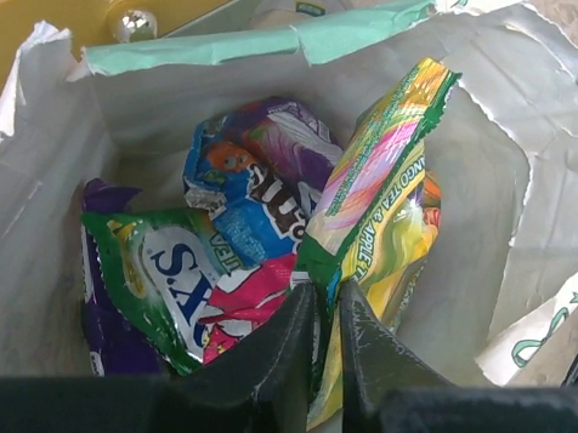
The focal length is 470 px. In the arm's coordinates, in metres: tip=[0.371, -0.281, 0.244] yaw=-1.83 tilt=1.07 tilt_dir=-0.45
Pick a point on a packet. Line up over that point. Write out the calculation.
Packet: at (373, 227)
Spot straight below the gripper: (327, 292)
Offset right in the image ≈ 0.013 m
Offset up in the image ≈ 0.020 m
Image right, in the arm's axes = (cos(yaw), sin(yaw)) = (cos(-1.83), sin(-1.83)) = (-0.256, -0.967)
Image up, in the arm's axes = (-sin(yaw), cos(yaw)) = (0.967, -0.256)
Move = offset right * image right + offset up * image up = 0.013 * (-0.256, -0.967) + 0.020 * (0.967, -0.256) = (0.016, -0.018) m
Goal = tip + move = (0.371, -0.281) + (0.016, -0.018) = (0.387, -0.299) m
Length of the move = sqrt(0.016^2 + (-0.018)^2) = 0.024 m
Lined up before the move (within 0.02 m)? 0.024 >= 0.02, so no
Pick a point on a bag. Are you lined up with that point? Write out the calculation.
Bag: at (530, 148)
Spot straight below the gripper: (327, 292)
Offset right in the image ≈ 0.082 m
Offset up in the image ≈ 0.056 m
Image right, in the arm's axes = (cos(yaw), sin(yaw)) = (cos(-1.83), sin(-1.83)) = (-0.256, -0.967)
Image up, in the arm's axes = (-sin(yaw), cos(yaw)) = (0.967, -0.256)
Move = offset right * image right + offset up * image up = 0.082 * (-0.256, -0.967) + 0.056 * (0.967, -0.256) = (0.033, -0.094) m
Goal = tip + move = (0.371, -0.281) + (0.033, -0.094) = (0.404, -0.375) m
Length of the move = sqrt(0.033^2 + (-0.094)^2) = 0.100 m
Lined up (within 0.02 m)? 0.100 >= 0.02, so no
